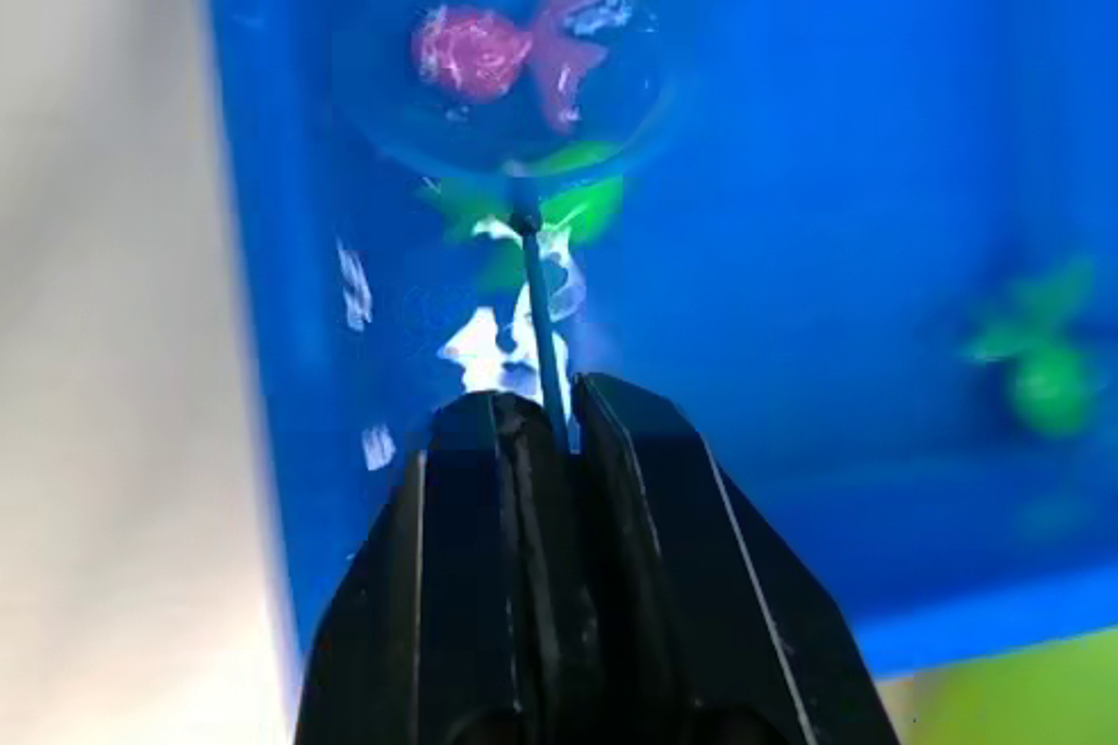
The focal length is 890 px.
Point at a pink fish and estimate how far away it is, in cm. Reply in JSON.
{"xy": [473, 48], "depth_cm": 16.5}
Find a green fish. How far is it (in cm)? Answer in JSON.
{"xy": [589, 205], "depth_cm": 17.4}
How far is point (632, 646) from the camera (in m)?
0.062
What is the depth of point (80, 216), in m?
0.172
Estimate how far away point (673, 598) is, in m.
0.061
